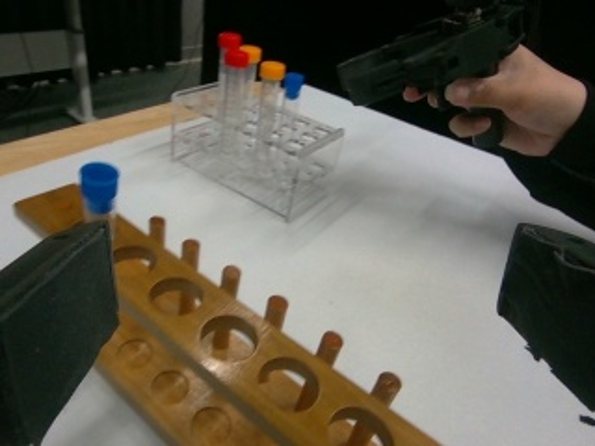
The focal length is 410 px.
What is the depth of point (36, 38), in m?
1.549
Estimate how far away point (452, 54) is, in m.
0.287
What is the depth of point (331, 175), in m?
0.461
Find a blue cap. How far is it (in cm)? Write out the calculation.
Pixel: (97, 171)
Edges: (82, 187), (116, 187)
Apparent size = 116 - 82 = 34 px
Real size ≈ 1.5 cm
Distance from the camera = focal length · real size / apparent size = 410 · 1.5 / 34 = 18.1 cm
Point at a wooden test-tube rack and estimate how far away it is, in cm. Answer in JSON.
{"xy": [216, 376], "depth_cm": 14.4}
